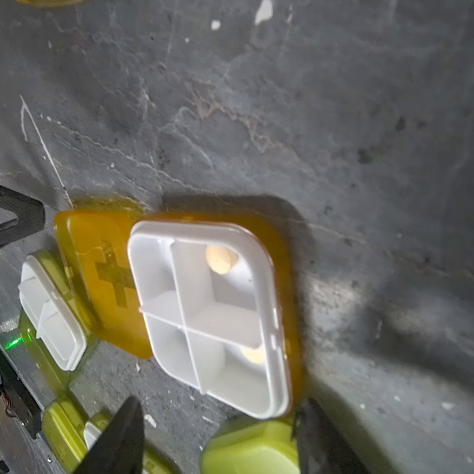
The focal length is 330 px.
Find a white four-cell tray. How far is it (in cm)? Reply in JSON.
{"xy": [210, 316], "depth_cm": 12.1}
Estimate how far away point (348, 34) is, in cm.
8.1
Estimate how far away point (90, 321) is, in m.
0.202
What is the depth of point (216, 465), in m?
0.140
